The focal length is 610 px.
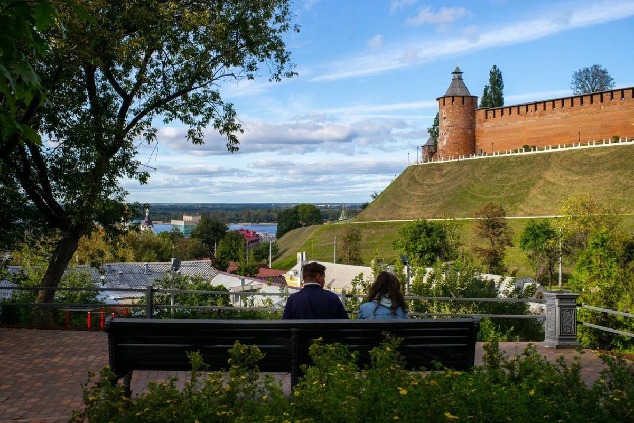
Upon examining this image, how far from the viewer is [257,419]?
3230 millimetres

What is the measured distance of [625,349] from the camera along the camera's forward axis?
19.4m

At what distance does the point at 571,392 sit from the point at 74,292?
43.2 ft

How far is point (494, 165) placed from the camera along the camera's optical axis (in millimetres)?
77875

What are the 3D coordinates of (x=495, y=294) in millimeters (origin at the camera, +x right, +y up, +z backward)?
(3866, -1810, -13188)

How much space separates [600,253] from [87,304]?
3150 centimetres

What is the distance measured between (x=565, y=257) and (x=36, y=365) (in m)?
48.6

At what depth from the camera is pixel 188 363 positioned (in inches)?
168

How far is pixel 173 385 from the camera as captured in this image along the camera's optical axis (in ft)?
11.8

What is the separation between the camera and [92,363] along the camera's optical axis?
21.1 feet

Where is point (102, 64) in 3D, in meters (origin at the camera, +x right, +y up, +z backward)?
(-3.19, 2.19, -9.06)

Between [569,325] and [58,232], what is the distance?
341 inches

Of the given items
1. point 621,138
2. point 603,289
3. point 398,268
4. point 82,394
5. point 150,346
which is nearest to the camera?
point 150,346

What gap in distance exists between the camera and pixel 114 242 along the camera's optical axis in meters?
11.0

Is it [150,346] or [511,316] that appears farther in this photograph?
[511,316]

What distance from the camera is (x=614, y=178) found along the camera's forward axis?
65.0 metres

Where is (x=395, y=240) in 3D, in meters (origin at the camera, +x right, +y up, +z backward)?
(7.98, -2.94, -61.47)

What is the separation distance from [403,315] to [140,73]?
7.19m

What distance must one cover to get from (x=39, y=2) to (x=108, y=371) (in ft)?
6.84

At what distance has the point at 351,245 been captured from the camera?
61.0 meters

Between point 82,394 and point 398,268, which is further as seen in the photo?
point 398,268

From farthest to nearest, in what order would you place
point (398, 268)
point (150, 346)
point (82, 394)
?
1. point (398, 268)
2. point (82, 394)
3. point (150, 346)

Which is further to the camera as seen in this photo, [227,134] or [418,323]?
[227,134]
